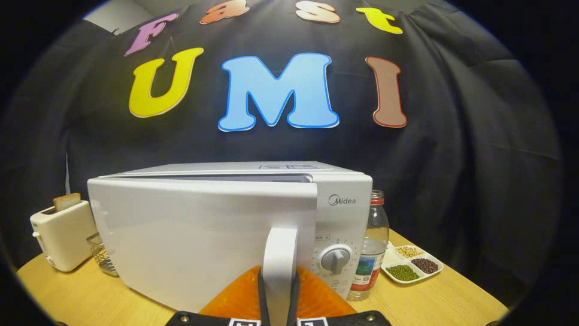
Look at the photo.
| camera depth of the plastic bottle at (372, 248) (m) | 0.24 |
| the white microwave at (225, 231) or the surface at (270, 129) in front | white microwave at (225, 231) |
| farther one between the surface at (198, 98) and the surface at (288, 220) | surface at (198, 98) |
| estimated 3D distance, the plastic bottle at (372, 248) to the white microwave at (225, 231) (m) | 0.21 |
| the surface at (130, 97) depth (from camera) (m) | 0.52 |
| range to the surface at (264, 126) (m) | 0.54 |
| measured depth of the surface at (311, 72) (m) | 0.54 |
